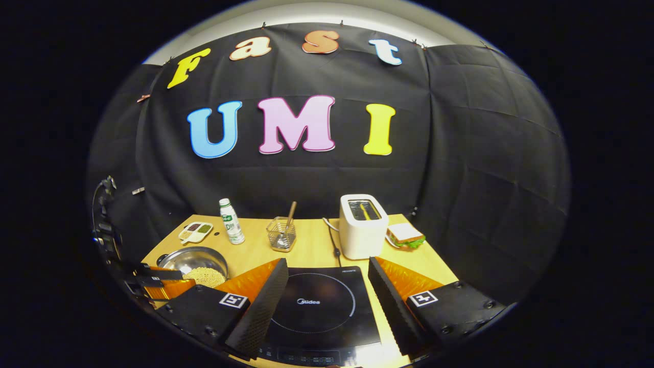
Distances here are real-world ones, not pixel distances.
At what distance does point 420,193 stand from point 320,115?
833 millimetres

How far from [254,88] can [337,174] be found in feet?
2.29

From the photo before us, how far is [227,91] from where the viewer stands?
593 millimetres

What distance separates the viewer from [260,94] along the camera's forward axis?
648 mm

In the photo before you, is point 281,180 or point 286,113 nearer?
point 286,113

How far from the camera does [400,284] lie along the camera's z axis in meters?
0.09

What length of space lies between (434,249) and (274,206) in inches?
41.32

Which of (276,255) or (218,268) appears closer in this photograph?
(218,268)

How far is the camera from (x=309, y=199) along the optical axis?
0.88 metres

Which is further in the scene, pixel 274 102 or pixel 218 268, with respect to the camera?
pixel 274 102

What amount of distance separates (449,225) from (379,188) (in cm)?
51.7

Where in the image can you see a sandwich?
(405, 235)

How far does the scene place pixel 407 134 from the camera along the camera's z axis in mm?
825

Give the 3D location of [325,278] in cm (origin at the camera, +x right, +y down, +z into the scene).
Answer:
(-0.7, 26.2, 35.8)

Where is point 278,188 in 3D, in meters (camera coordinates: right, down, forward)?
(-0.262, 0.005, 0.836)

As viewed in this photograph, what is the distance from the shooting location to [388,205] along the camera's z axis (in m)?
0.97

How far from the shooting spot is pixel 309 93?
68.5 cm

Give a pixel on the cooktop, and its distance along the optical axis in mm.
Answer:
[319,306], 266 mm

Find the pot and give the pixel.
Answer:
(194, 263)

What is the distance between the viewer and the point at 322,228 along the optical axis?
27.28 inches
